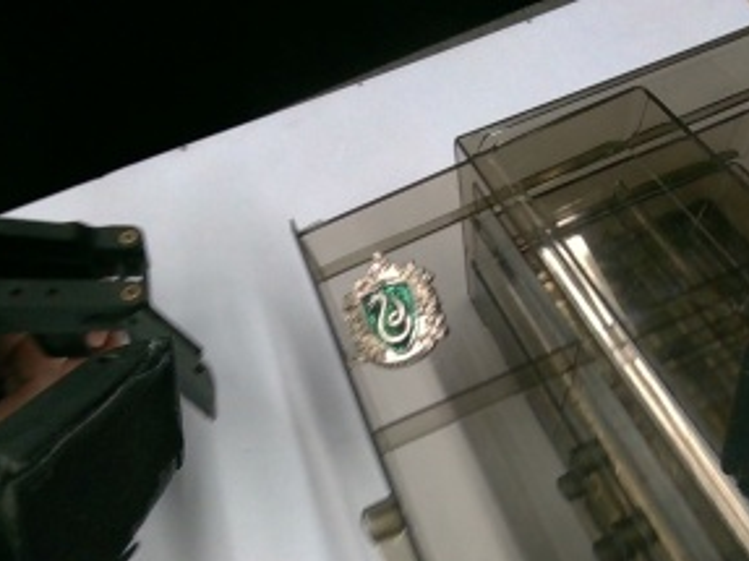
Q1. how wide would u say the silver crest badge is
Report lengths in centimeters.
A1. 3.1

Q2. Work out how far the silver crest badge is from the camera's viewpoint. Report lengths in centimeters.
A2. 19.1

